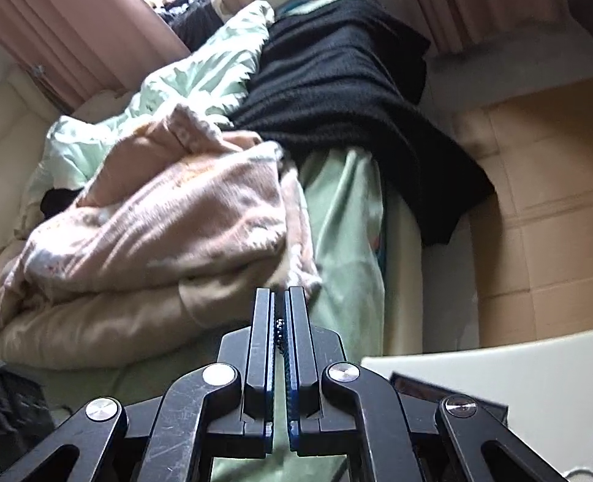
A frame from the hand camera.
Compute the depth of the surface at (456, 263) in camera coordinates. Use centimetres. 86.4 cm.
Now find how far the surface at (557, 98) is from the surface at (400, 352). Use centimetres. 97.8 cm.
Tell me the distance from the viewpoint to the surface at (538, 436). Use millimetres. 239 mm.
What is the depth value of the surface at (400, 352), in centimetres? 55.5 cm.
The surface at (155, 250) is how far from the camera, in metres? 0.504 m.
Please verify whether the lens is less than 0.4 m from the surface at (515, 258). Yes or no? No.
